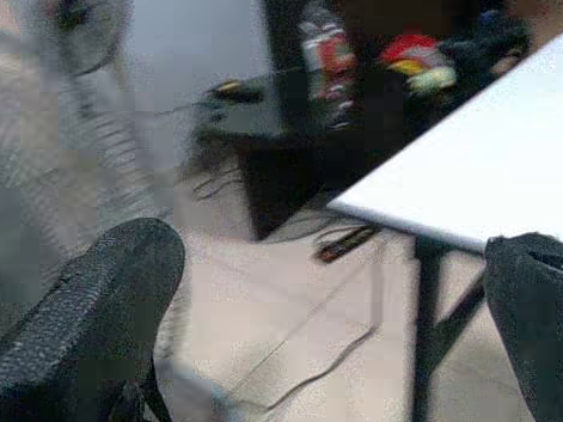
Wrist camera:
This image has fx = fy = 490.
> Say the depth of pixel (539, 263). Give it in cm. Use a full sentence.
The distance between the lens and pixel (539, 263) is 8.0 centimeters.
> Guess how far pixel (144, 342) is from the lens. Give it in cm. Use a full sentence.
Pixel (144, 342) lies at roughly 8.0 centimeters from the camera.
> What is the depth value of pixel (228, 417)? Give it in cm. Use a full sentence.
The depth of pixel (228, 417) is 54.9 centimeters.
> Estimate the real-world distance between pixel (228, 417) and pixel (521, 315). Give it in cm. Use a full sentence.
The direct distance between pixel (228, 417) and pixel (521, 315) works out to 52.3 centimeters.
